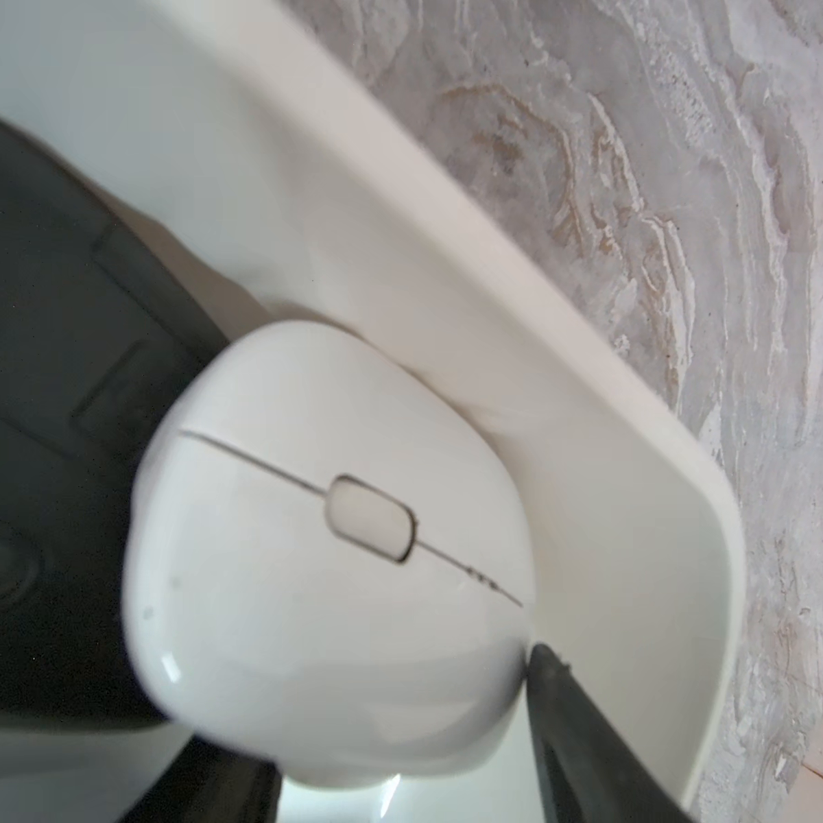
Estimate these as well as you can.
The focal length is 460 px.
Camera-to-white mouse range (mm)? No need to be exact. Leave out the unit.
65
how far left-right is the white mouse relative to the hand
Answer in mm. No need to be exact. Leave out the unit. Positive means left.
12
